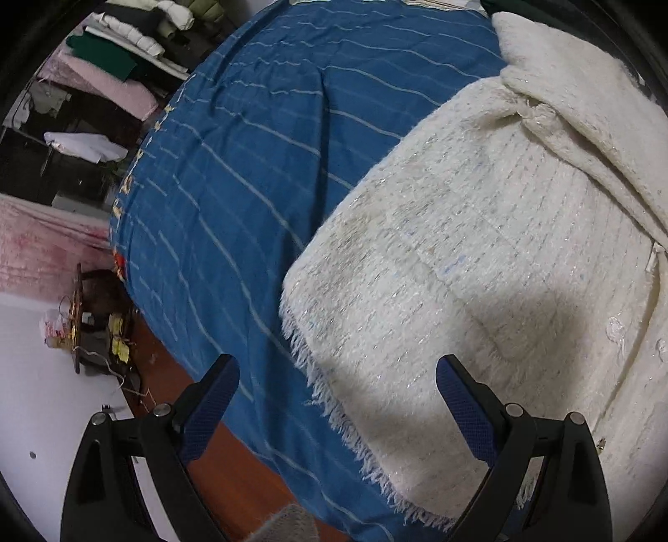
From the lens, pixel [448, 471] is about 5.0 in away.
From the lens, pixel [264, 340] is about 7.5 in away.
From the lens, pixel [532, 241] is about 5.1 in away.
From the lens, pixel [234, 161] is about 10.1 in away.
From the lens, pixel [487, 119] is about 5.6 in away.
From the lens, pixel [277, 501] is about 30.2 in away.
